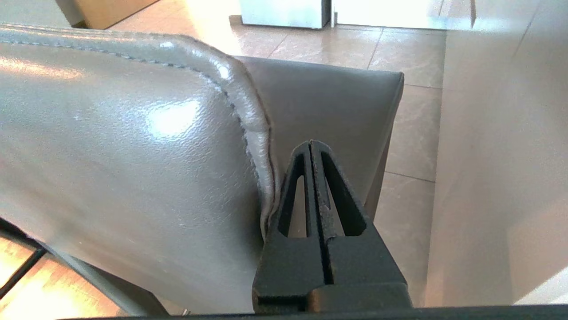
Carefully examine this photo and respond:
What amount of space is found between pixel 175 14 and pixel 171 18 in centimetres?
11.8

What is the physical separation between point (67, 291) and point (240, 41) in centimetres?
168.8

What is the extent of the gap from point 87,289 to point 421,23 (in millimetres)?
2126

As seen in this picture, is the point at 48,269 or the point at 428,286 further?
the point at 48,269

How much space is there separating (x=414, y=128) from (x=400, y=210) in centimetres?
42.2

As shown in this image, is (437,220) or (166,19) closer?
(437,220)

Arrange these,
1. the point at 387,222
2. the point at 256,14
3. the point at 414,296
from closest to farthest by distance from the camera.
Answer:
the point at 414,296, the point at 387,222, the point at 256,14

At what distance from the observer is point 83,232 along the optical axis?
17.9 cm

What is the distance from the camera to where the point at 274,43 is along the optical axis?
6.115ft

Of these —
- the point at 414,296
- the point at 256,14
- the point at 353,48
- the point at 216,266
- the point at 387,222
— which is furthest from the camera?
the point at 256,14

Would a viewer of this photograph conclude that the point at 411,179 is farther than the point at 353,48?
No

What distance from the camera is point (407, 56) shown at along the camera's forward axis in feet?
5.150

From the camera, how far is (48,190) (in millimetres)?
149

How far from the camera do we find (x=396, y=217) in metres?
0.902

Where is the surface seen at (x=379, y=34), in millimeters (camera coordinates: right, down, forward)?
(589, -808, 1790)

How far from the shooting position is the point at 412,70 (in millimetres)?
1469

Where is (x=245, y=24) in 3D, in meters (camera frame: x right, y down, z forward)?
(-0.314, -1.041, 2.150)

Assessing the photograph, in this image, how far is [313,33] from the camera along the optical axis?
74.88 inches

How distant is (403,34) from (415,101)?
0.706 metres

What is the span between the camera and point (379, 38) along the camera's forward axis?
1755 millimetres

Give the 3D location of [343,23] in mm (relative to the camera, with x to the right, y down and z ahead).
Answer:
(388, -944, 1937)

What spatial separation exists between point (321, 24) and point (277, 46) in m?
0.376

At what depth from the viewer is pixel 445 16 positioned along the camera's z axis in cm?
166.4
